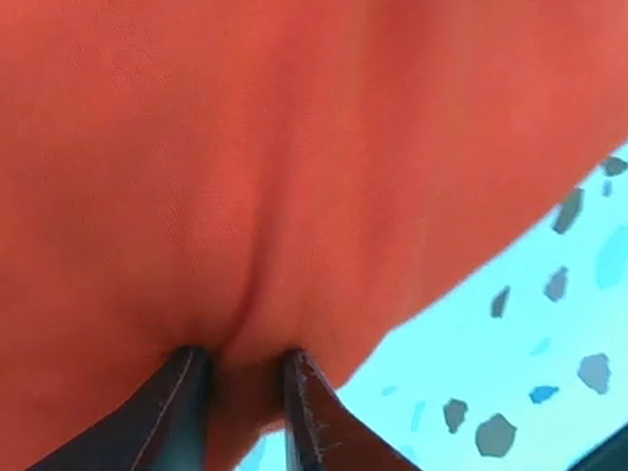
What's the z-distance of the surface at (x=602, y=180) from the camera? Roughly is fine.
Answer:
202 millimeters
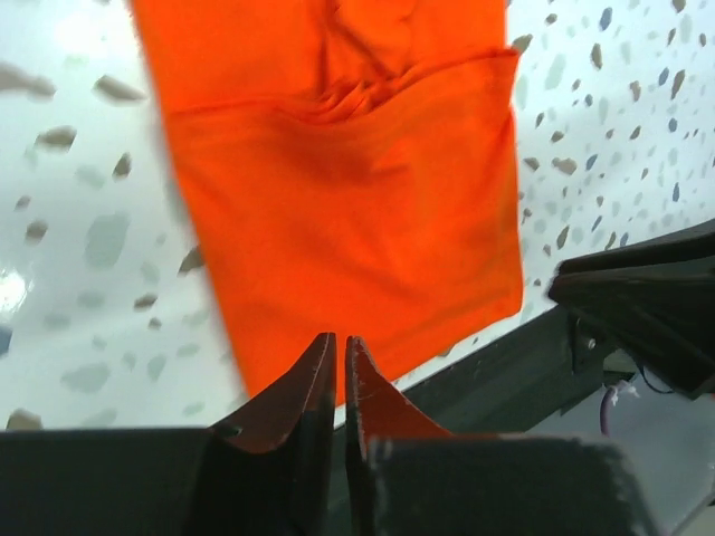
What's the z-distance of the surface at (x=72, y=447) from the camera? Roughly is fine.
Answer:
33 millimeters
